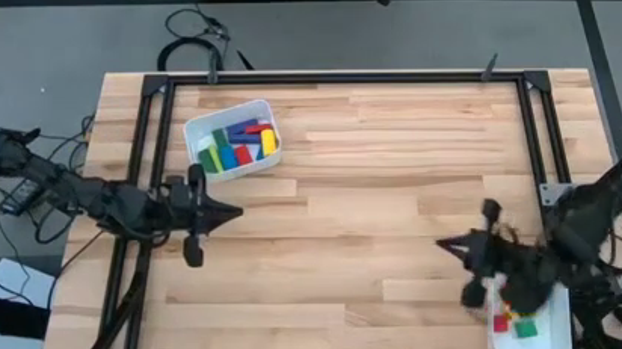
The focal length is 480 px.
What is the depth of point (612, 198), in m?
0.696
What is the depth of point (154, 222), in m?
0.849
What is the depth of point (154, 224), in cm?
85.0
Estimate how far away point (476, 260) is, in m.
0.748
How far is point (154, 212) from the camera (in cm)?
84.9
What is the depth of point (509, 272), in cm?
76.5
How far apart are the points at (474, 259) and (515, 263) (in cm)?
7.2
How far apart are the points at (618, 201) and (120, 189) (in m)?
0.769
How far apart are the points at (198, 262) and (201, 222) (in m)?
0.068
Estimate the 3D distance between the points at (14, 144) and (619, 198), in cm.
99.8
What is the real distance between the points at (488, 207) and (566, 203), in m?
0.196
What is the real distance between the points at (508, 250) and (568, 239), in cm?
10.0
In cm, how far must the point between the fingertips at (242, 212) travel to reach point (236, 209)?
1.3
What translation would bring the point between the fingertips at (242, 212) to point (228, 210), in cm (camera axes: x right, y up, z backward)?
-2.5, 0.3, 0.2
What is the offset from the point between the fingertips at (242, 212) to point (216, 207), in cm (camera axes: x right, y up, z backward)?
-4.5, 1.0, 1.1
